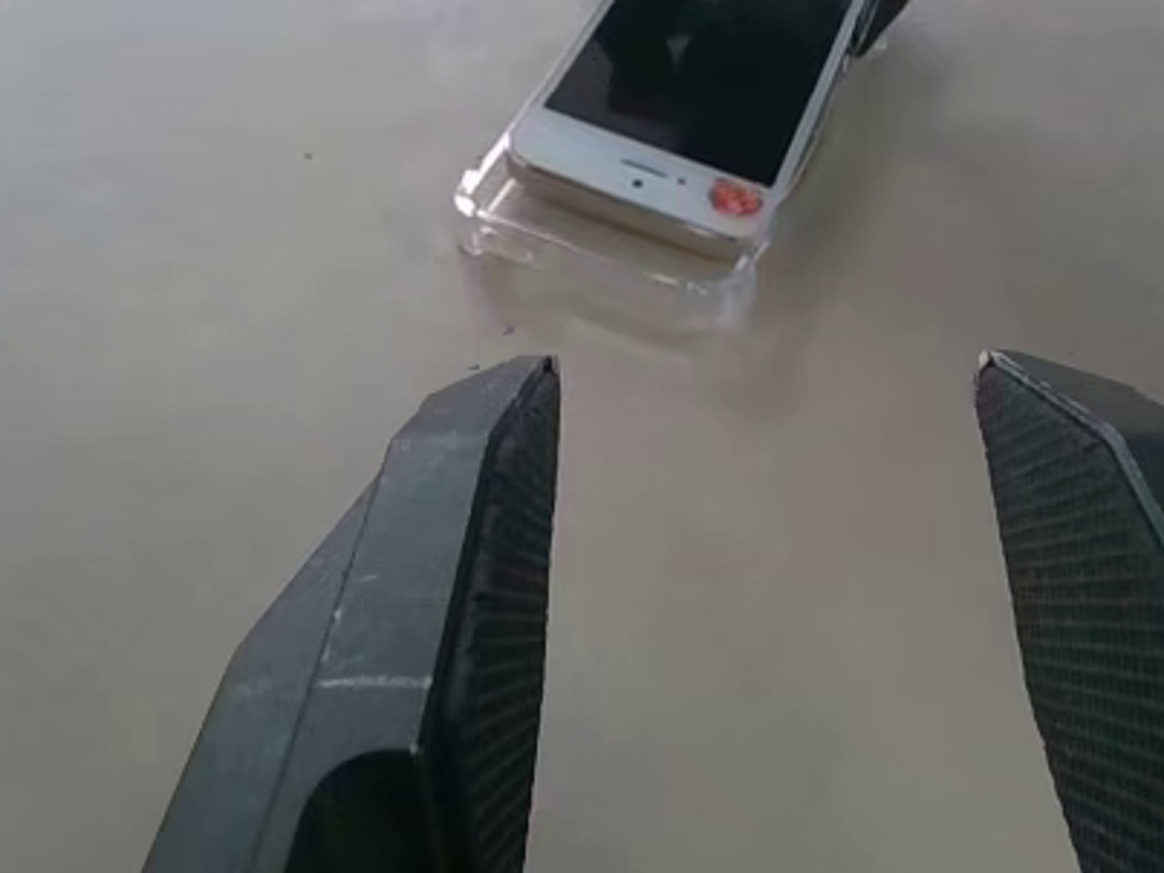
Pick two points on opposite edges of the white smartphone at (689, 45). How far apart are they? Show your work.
Actual span ≈ 5.4 cm
Endpoints: (602, 4), (822, 107)
Span in pixels = sqrt((822 - 602)^2 + (107 - 4)^2) = 243 px
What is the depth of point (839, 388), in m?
0.195
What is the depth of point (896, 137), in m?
0.247
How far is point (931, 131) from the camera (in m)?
0.248
